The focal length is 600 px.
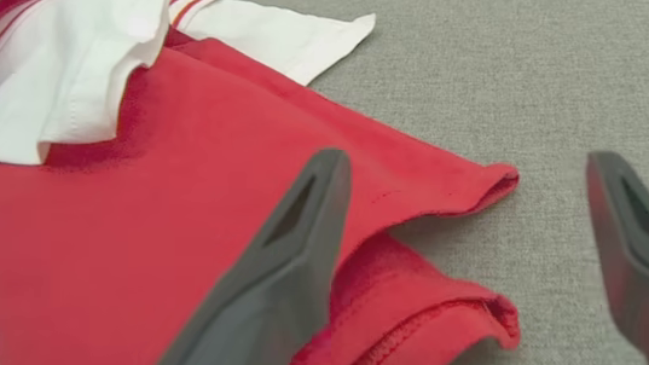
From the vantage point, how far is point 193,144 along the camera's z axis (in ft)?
0.816

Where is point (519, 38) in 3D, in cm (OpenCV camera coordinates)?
(10.3, -7.7, 30.3)

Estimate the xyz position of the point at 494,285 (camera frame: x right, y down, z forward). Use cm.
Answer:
(5.7, 3.5, 19.7)

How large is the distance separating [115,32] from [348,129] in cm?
11.2

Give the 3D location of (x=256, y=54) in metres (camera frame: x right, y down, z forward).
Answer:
(-0.036, -0.068, 0.327)

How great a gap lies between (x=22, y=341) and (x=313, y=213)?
0.489 ft

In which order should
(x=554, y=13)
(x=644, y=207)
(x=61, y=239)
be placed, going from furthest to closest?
(x=554, y=13) > (x=61, y=239) > (x=644, y=207)

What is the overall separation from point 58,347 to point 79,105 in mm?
91

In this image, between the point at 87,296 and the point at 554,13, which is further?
the point at 554,13

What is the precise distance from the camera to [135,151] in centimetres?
25.6

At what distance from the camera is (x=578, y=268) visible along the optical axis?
19.4cm

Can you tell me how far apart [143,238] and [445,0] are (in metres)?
0.230

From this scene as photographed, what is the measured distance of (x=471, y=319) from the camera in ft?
0.526

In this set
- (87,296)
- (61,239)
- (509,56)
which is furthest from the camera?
(509,56)

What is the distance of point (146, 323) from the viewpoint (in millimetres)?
196

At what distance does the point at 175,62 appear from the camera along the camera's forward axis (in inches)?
10.96

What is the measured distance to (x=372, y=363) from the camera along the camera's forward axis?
164 millimetres

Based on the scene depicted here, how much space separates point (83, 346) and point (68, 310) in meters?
0.016

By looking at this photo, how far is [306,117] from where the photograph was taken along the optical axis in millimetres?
244

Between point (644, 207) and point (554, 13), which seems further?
point (554, 13)

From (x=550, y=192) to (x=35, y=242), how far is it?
0.185 meters

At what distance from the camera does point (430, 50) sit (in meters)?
0.306

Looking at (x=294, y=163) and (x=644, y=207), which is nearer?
(x=644, y=207)
